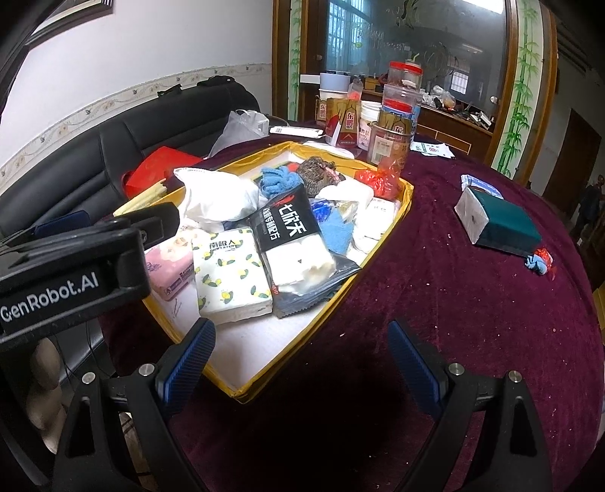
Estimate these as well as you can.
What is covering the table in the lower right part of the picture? It is a dark purple tablecloth.
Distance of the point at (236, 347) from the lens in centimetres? Approx. 16.5 centimeters.
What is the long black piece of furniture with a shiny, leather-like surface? It is a sofa.
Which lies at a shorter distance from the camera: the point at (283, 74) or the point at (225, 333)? The point at (225, 333).
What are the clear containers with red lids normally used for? They are normally used for storing things such as food.
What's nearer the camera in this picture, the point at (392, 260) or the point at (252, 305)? The point at (252, 305).
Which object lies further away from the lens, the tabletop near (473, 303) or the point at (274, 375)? The tabletop near (473, 303).
